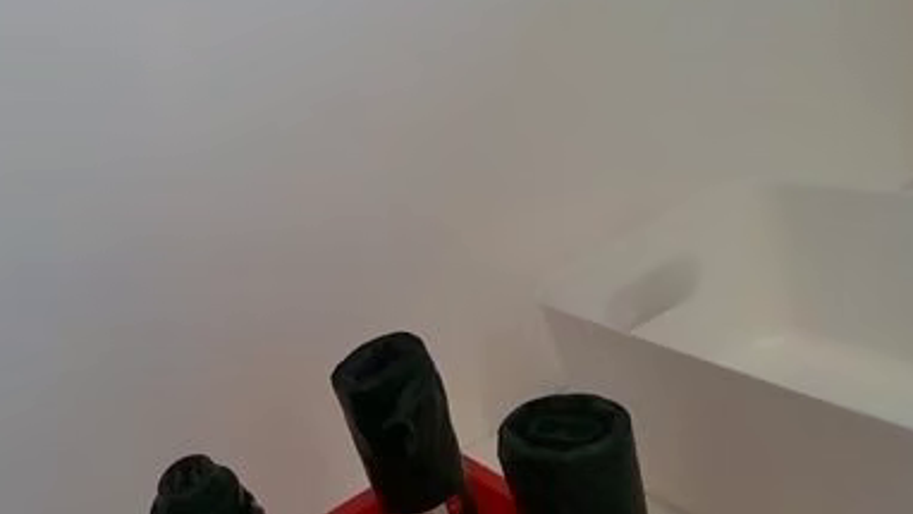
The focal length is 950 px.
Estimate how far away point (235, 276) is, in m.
0.531
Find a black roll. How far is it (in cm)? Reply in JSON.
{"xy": [388, 386], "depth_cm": 39.2}
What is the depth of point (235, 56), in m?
0.512
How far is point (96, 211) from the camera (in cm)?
48.9
